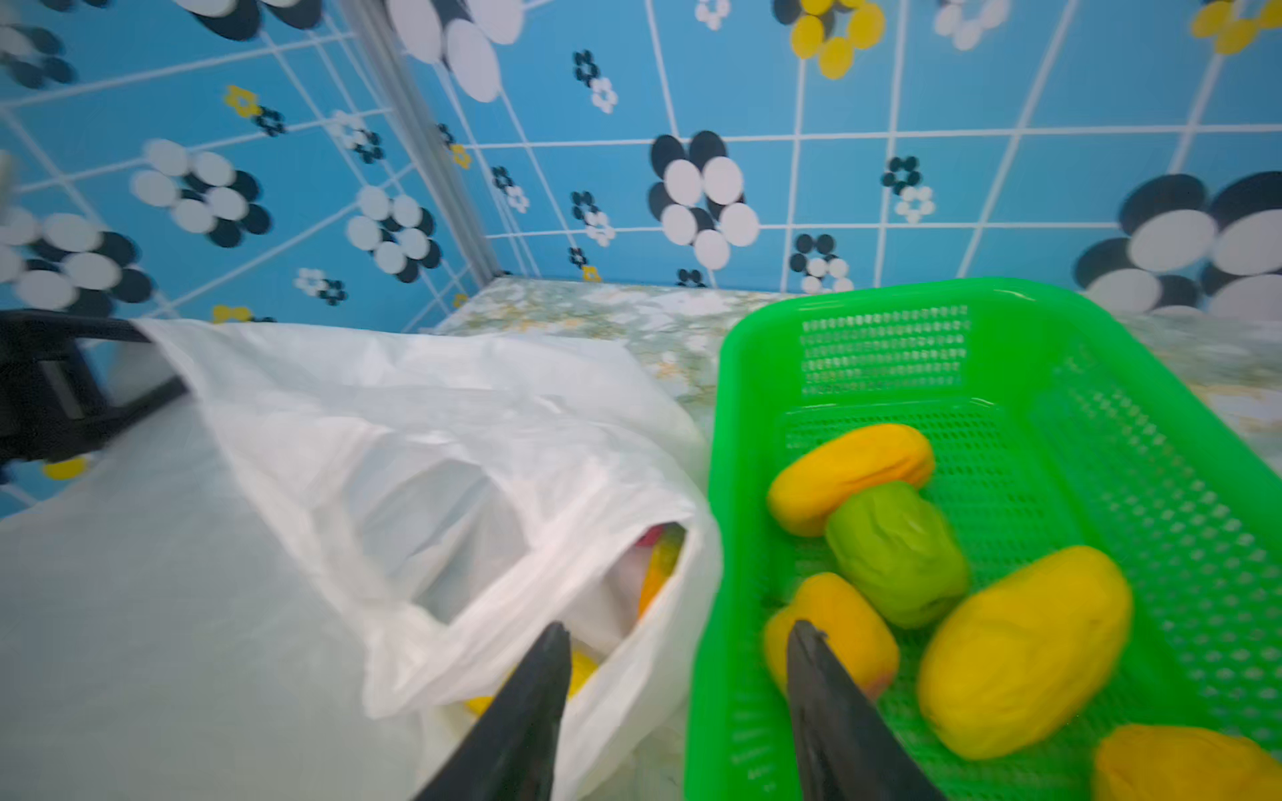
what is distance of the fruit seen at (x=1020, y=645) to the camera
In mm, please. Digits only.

220

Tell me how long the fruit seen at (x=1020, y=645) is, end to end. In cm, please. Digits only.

11.8

